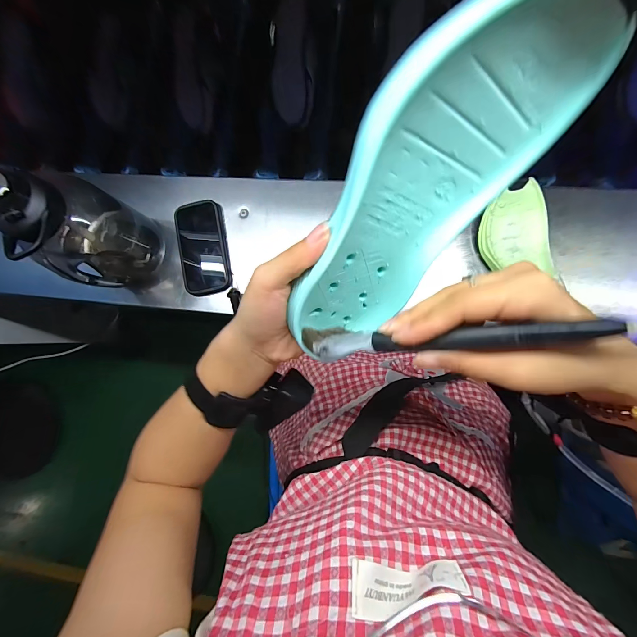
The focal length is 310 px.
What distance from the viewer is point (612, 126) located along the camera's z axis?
0.524 meters

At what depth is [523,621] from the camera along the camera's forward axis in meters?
0.157

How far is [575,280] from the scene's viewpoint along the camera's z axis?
462 mm

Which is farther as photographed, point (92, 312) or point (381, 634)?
point (92, 312)

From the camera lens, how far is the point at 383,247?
196mm

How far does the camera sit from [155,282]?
54.0 cm

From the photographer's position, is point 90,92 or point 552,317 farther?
point 90,92

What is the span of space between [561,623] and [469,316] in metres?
0.162

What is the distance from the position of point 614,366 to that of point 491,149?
0.133 meters

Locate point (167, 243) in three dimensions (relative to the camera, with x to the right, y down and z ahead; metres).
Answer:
(-0.261, -0.130, 0.533)

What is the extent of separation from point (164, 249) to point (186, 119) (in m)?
0.262

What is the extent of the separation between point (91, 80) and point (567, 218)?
875 millimetres

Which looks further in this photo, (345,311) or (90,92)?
(90,92)

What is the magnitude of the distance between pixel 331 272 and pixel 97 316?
1.392 meters

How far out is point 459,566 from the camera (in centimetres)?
17.7

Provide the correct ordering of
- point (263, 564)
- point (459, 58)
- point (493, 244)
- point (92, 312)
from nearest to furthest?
point (459, 58) < point (263, 564) < point (493, 244) < point (92, 312)

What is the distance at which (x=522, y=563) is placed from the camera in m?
0.190

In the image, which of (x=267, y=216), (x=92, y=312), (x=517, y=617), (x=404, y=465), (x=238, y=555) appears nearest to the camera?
(x=517, y=617)

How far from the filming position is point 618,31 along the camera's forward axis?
0.425ft

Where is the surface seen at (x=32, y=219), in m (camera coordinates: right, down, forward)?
(-0.322, -0.112, 0.347)

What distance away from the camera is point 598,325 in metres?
0.139

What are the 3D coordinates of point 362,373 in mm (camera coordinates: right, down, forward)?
(62, 76, 430)

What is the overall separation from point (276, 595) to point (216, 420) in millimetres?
123
